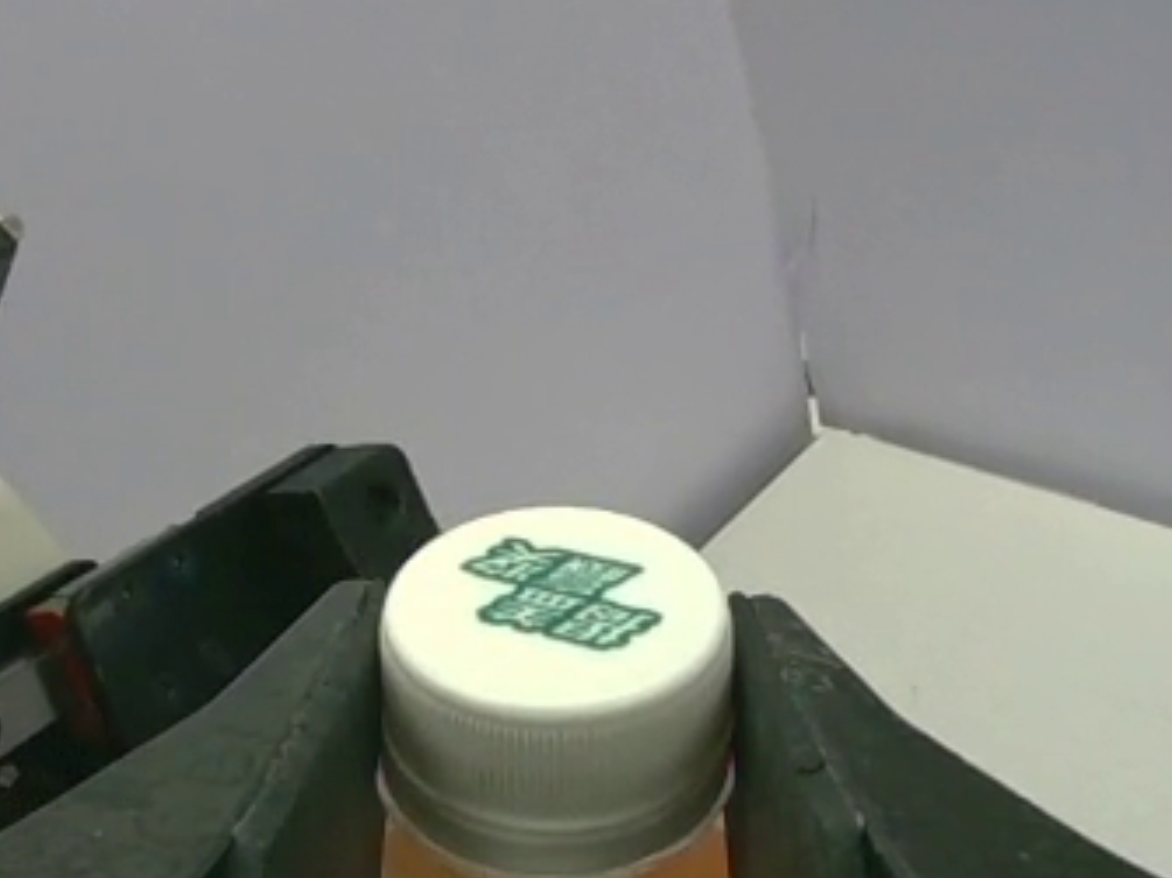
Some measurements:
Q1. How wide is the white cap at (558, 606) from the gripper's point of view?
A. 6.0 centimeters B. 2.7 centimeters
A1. B. 2.7 centimeters

